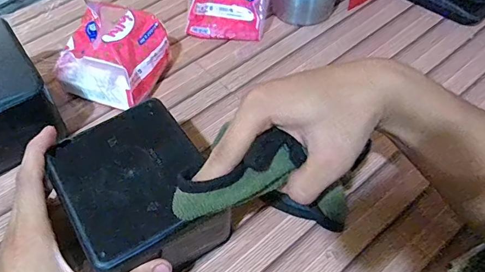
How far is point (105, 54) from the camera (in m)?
0.384
